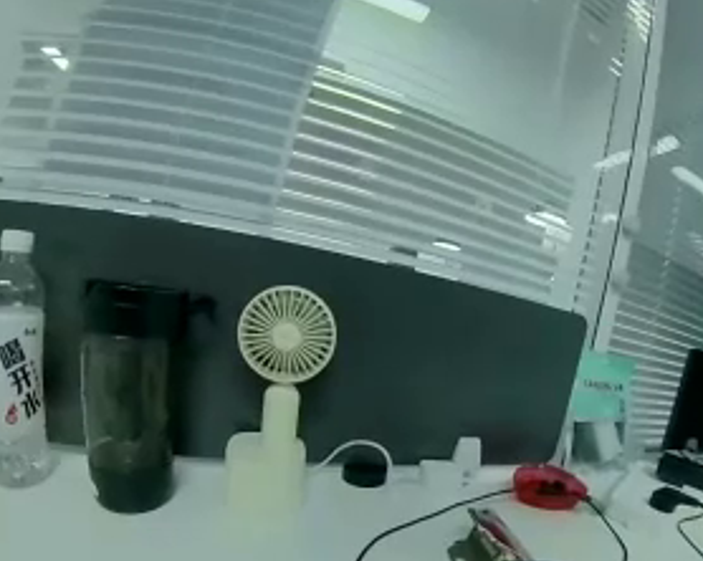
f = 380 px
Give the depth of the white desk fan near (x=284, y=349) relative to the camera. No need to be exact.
36 cm
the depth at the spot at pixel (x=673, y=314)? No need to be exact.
57 cm
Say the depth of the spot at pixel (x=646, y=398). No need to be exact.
56 cm
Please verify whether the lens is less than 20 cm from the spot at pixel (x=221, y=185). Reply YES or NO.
NO
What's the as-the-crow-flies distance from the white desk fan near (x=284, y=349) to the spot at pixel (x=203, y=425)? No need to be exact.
13 cm
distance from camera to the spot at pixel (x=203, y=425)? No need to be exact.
40 cm
